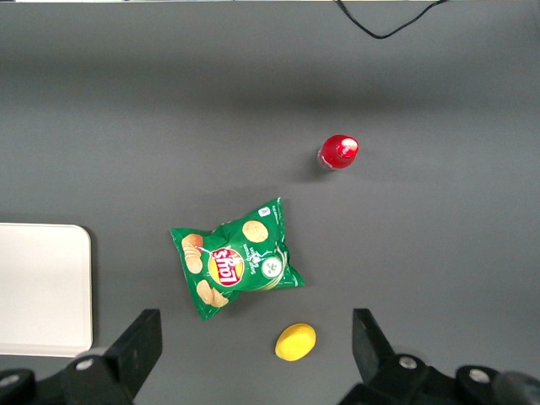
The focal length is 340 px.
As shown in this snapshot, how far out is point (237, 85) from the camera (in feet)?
1.943

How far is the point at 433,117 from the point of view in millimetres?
604

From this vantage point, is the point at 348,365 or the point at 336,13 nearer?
the point at 336,13

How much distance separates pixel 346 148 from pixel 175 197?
0.317 metres

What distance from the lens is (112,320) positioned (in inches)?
24.40

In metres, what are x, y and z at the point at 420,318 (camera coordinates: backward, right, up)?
(-0.629, 0.272, -0.222)

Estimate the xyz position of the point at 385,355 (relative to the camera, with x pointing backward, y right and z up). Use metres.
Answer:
(-0.106, 0.035, -0.049)

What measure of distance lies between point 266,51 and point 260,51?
0.010 m

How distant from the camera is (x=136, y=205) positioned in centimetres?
60.4

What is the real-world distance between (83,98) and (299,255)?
0.472m

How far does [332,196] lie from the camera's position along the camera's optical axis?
607 millimetres

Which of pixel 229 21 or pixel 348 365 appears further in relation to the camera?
pixel 348 365

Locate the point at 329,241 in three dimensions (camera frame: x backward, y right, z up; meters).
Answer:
(-0.612, 0.099, -0.076)

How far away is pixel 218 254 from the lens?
21.12 inches

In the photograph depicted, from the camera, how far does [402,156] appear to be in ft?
1.989

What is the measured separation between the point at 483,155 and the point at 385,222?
0.705 feet

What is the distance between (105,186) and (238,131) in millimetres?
256

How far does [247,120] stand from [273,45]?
13.7cm

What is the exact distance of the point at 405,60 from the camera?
595 mm

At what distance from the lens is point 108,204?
1.976ft
